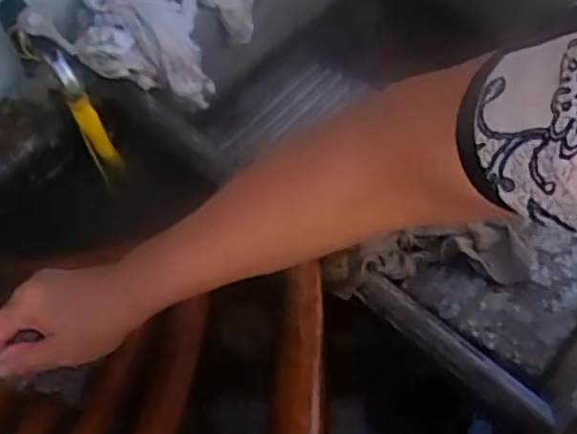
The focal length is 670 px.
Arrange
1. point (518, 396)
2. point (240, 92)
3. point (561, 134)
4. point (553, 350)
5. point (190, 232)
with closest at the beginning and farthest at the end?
point (561, 134) → point (190, 232) → point (518, 396) → point (553, 350) → point (240, 92)

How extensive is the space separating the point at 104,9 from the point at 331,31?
0.31m

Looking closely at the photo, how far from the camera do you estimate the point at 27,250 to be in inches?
25.29

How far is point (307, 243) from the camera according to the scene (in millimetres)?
416

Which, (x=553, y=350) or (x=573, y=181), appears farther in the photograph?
(x=553, y=350)

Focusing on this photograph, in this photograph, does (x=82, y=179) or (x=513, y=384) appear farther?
(x=82, y=179)

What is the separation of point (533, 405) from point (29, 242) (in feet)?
1.56

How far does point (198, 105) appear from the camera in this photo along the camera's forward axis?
0.71 meters

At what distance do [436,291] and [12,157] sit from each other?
0.43 metres

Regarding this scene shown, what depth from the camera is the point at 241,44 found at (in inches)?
31.48

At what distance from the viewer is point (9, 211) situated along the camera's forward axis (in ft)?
2.06

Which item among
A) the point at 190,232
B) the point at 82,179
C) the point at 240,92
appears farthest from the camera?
the point at 240,92

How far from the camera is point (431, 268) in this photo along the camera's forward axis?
26.00 inches

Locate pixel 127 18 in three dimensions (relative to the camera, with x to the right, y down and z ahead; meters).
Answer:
(-0.167, -0.206, 0.677)

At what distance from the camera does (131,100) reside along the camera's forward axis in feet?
2.19

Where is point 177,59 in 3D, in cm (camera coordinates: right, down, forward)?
(-11.5, -16.4, 68.0)

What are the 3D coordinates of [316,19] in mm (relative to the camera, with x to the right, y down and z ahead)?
(35, -253, 854)

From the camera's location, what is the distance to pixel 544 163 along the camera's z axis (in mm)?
278

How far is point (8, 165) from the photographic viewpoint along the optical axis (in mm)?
621

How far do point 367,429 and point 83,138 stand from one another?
39.3cm

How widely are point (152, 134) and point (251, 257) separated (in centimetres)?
29.2

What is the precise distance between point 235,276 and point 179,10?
38.9cm
